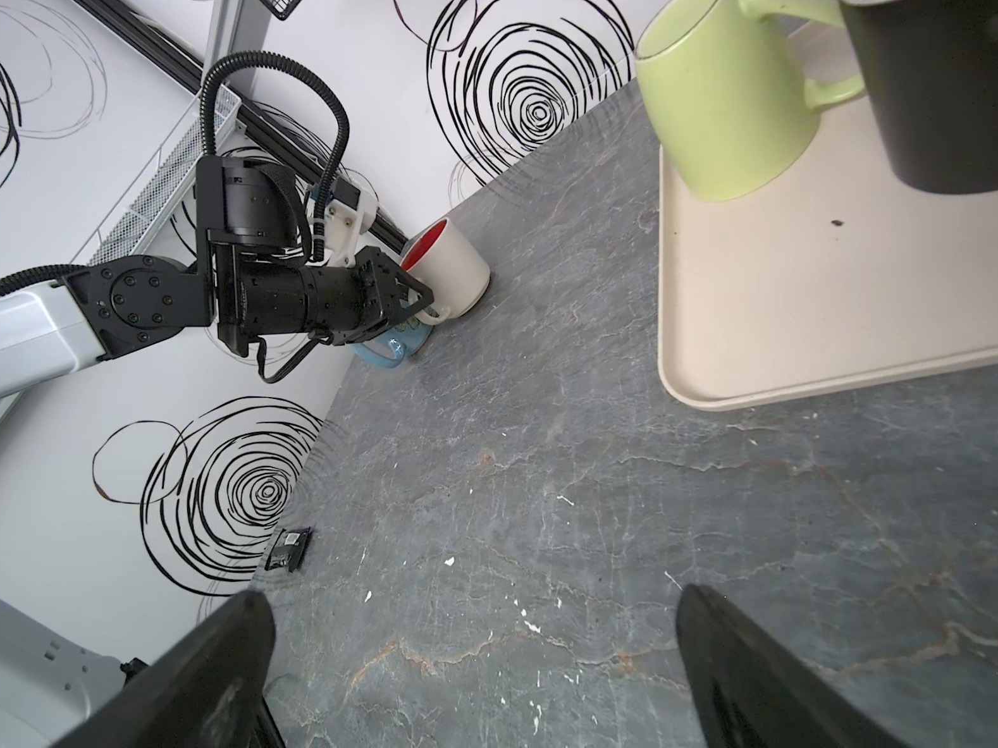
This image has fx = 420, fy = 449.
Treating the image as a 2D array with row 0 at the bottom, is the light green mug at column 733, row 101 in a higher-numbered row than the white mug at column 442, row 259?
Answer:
Yes
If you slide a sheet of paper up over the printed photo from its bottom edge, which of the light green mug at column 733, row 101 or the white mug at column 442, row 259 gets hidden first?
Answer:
The white mug
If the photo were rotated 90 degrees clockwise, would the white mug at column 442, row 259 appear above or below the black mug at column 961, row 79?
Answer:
Above
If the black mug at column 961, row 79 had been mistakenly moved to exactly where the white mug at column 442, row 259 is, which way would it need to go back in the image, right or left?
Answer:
Right
